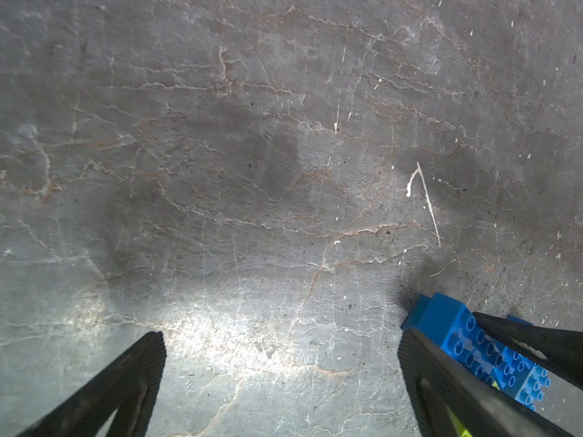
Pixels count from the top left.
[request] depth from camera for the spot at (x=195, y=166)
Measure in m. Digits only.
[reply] 0.119
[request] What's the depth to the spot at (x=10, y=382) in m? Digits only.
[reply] 0.099
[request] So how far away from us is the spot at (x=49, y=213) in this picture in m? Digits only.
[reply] 0.097
